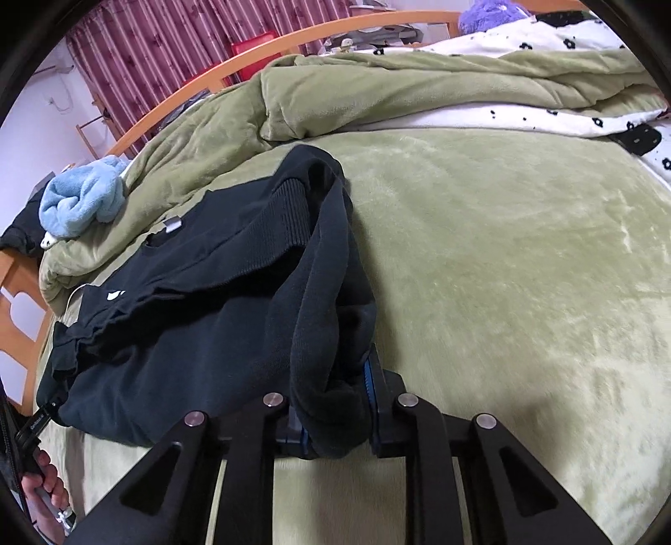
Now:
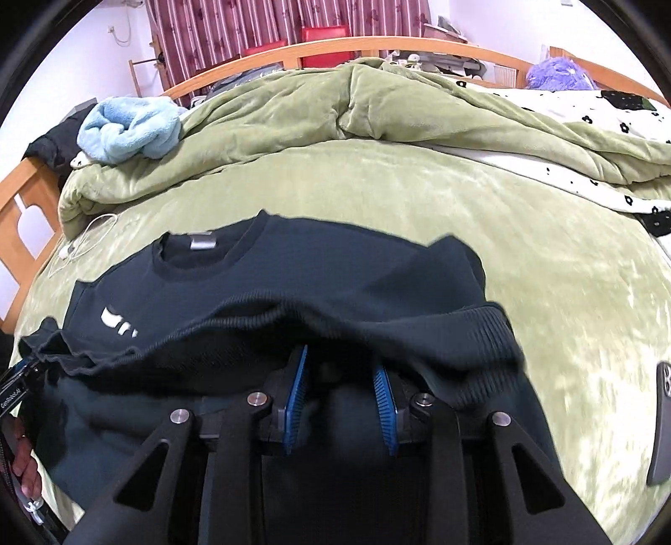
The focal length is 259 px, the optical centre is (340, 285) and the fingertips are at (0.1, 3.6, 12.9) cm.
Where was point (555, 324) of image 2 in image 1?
[517, 312]
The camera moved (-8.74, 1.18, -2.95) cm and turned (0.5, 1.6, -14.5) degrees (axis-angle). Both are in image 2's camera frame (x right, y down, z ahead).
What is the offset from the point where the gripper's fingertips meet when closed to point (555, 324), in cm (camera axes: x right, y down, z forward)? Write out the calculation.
Match in image 1: (517, 312)
Lens distortion: too large to triangulate
Depth by eye ≈ 16.8 cm
Right of the camera ≈ 18.9 cm
Down from the camera ≈ 3.4 cm
Offset = (right, down, depth) − fingertips = (18.9, 3.4, 16.8) − (0.1, 3.6, 12.9) = (18.8, -0.2, 3.9) cm
Would closing now pinch that exact spot? no
